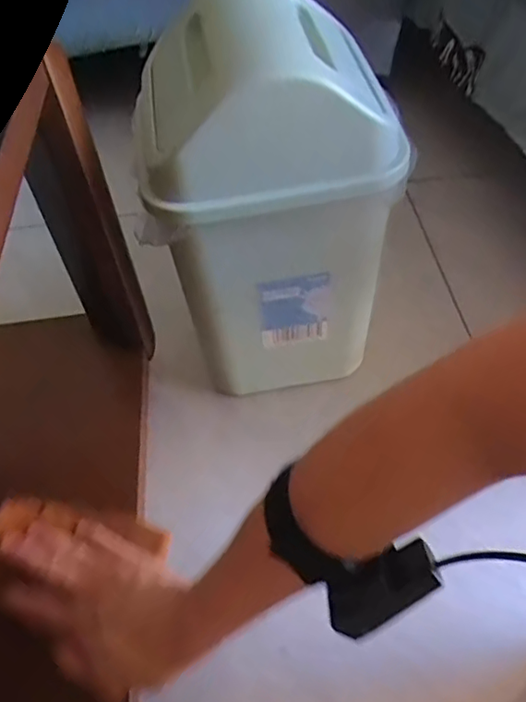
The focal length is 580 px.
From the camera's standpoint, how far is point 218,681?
0.483 m

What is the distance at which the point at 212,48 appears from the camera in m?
0.453

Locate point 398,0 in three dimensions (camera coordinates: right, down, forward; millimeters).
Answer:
(229, -591, 1013)

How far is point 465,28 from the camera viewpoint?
822mm

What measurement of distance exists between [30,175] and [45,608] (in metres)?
0.350

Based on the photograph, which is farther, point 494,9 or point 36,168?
point 494,9

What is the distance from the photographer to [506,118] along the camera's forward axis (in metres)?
0.757

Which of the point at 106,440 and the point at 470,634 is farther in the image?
the point at 106,440

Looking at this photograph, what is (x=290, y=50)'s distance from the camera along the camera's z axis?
1.482 feet

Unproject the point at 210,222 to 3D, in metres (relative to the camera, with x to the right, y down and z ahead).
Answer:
(-0.042, -0.103, 0.473)

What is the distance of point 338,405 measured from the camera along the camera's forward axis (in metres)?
0.653

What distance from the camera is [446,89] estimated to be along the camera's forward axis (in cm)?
88.5

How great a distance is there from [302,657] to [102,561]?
199 millimetres

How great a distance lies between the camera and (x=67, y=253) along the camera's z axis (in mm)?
558

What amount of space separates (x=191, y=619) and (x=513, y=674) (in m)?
0.299

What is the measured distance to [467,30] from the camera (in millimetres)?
818

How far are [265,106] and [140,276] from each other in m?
0.300

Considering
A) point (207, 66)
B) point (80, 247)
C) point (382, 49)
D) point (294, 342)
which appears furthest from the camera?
point (382, 49)

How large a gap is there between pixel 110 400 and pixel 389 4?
83.9cm

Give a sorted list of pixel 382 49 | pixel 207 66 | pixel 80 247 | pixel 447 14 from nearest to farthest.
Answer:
pixel 207 66
pixel 80 247
pixel 447 14
pixel 382 49

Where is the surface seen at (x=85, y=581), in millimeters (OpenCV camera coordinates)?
(-135, 175, 429)

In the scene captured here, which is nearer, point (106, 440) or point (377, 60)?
point (106, 440)

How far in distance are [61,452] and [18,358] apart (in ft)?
0.429
